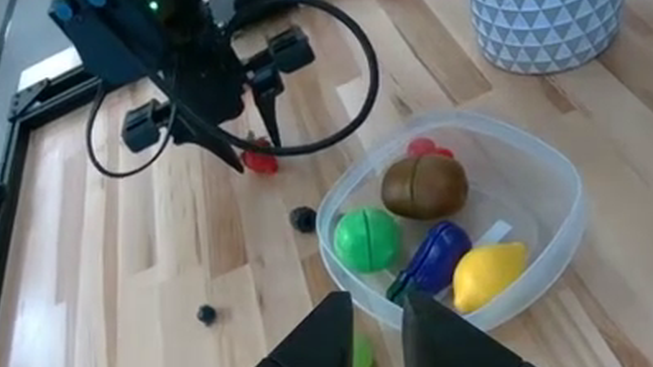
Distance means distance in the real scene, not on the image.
The spot at (599, 176) lies at a distance from the spot at (481, 206) of about 9 centimetres.
distance from the spot at (472, 137) to the spot at (541, 320) is roughly 18 centimetres
The spot at (599, 176) sits 40 centimetres from the camera.
Going straight from the spot at (208, 162) to the spot at (173, 255) covers 12 centimetres.
The spot at (541, 320) and the spot at (472, 137) differ in depth, and the closer of them is the spot at (541, 320).
Comparing the spot at (481, 206) with the spot at (173, 255), the object at greater depth is the spot at (173, 255).
In the depth comparison of the spot at (533, 204) and the spot at (208, 162), the closer one is the spot at (533, 204).
